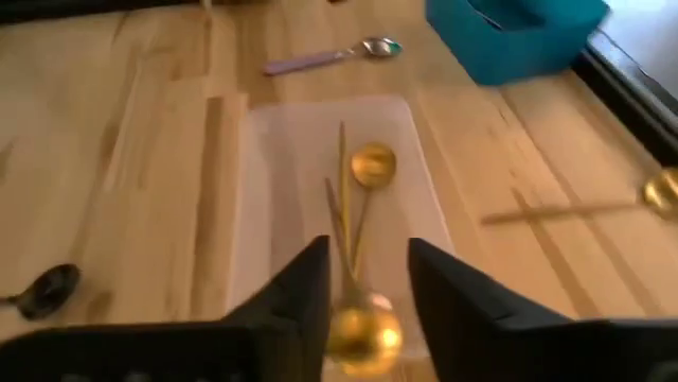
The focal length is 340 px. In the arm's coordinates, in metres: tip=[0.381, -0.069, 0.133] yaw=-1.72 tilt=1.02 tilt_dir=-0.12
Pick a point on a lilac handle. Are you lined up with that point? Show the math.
Lilac handle: at (281, 67)
Spot straight below the gripper: (371, 344)
Gap right in the picture ≈ -0.093 m
Gap up in the picture ≈ 0.306 m
Picture right, in the arm's axes = (cos(yaw), sin(yaw)) = (cos(-1.72), sin(-1.72)) = (-0.149, -0.989)
Picture up, in the arm's axes = (-sin(yaw), cos(yaw)) = (0.989, -0.149)
Move = gap right * picture right + gap up * picture up = -0.093 * (-0.149, -0.989) + 0.306 * (0.989, -0.149) = (0.316, 0.046) m
New position = tip + move = (0.381, -0.069) + (0.316, 0.046) = (0.697, -0.023) m
Length of the move = sqrt(0.316^2 + 0.046^2) = 0.319 m
Lined up (within 0.02 m)? 0.319 >= 0.02, so no
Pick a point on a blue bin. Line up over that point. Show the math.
Blue bin: at (514, 40)
Spot straight below the gripper: (371, 344)
Gap right in the picture ≈ 0.143 m
Gap up in the picture ≈ 0.257 m
Picture right, in the arm's axes = (cos(yaw), sin(yaw)) = (cos(-1.72), sin(-1.72)) = (-0.149, -0.989)
Picture up, in the arm's axes = (-sin(yaw), cos(yaw)) = (0.989, -0.149)
Move = gap right * picture right + gap up * picture up = 0.143 * (-0.149, -0.989) + 0.257 * (0.989, -0.149) = (0.233, -0.180) m
New position = tip + move = (0.381, -0.069) + (0.233, -0.180) = (0.614, -0.249) m
Length of the move = sqrt(0.233^2 + (-0.180)^2) = 0.294 m
Already lined up (within 0.02 m)? 0.294 >= 0.02, so no
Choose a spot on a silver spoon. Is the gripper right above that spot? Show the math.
Silver spoon: at (375, 47)
Spot straight below the gripper: (371, 344)
Gap right in the picture ≈ 0.018 m
Gap up in the picture ≈ 0.338 m
Picture right, in the arm's axes = (cos(yaw), sin(yaw)) = (cos(-1.72), sin(-1.72)) = (-0.149, -0.989)
Picture up, in the arm's axes = (-sin(yaw), cos(yaw)) = (0.989, -0.149)
Move = gap right * picture right + gap up * picture up = 0.018 * (-0.149, -0.989) + 0.338 * (0.989, -0.149) = (0.332, -0.068) m
New position = tip + move = (0.381, -0.069) + (0.332, -0.068) = (0.713, -0.137) m
Length of the move = sqrt(0.332^2 + (-0.068)^2) = 0.339 m
Lined up (within 0.02 m)? 0.339 >= 0.02, so no
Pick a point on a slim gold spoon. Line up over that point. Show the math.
Slim gold spoon: at (658, 195)
Spot straight below the gripper: (371, 344)
Gap right in the picture ≈ 0.239 m
Gap up in the picture ≈ 0.117 m
Picture right, in the arm's axes = (cos(yaw), sin(yaw)) = (cos(-1.72), sin(-1.72)) = (-0.149, -0.989)
Picture up, in the arm's axes = (-sin(yaw), cos(yaw)) = (0.989, -0.149)
Move = gap right * picture right + gap up * picture up = 0.239 * (-0.149, -0.989) + 0.117 * (0.989, -0.149) = (0.080, -0.254) m
New position = tip + move = (0.381, -0.069) + (0.080, -0.254) = (0.461, -0.323) m
Length of the move = sqrt(0.080^2 + (-0.254)^2) = 0.266 m
Already lined up (within 0.02 m)? 0.266 >= 0.02, so no
